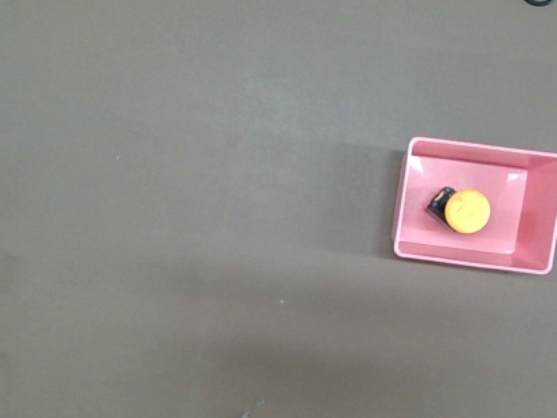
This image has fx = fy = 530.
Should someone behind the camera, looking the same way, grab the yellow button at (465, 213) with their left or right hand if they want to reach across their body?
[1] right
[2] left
2
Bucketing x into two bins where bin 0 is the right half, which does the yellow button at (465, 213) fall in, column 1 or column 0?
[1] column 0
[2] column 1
1
